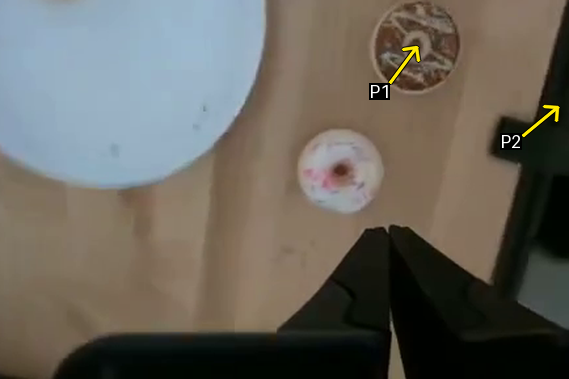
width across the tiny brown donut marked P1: 47 millimeters
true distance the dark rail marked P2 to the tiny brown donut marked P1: 93 millimeters
